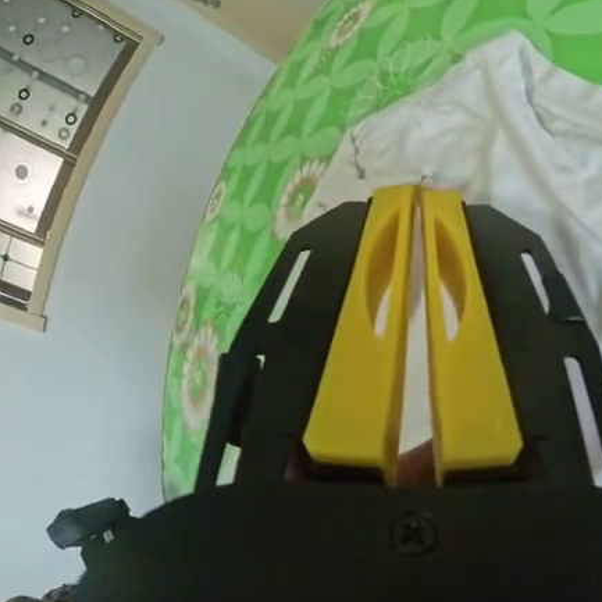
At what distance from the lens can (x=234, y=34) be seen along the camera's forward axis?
58.73 inches

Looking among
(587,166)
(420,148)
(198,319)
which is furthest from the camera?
(198,319)

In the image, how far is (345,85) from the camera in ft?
1.003

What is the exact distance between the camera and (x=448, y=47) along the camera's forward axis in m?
0.210

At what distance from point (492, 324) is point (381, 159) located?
19.3cm

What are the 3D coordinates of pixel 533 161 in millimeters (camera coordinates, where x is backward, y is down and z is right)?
(-147, -63, 103)

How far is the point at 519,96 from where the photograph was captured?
158 millimetres

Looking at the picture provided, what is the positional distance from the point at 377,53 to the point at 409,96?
0.277ft

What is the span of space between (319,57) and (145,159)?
1281 mm

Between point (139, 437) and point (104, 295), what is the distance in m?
0.539

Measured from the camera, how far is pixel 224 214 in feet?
1.476

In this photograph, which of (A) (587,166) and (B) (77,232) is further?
(B) (77,232)

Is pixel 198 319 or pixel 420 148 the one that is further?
pixel 198 319

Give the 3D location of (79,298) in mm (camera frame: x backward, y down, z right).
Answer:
(-1390, 12, -828)

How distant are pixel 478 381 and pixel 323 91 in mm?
345

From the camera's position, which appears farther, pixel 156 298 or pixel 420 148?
pixel 156 298

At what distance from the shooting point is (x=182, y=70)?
1.462m

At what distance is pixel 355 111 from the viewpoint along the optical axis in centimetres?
28.1

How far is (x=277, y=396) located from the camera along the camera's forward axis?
0.075m

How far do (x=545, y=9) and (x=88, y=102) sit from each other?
5.470ft

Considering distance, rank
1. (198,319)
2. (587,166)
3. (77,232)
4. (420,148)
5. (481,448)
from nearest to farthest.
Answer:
1. (481,448)
2. (587,166)
3. (420,148)
4. (198,319)
5. (77,232)

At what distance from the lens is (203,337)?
0.408 m

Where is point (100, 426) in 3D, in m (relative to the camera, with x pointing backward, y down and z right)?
(-1.420, 0.477, -0.781)
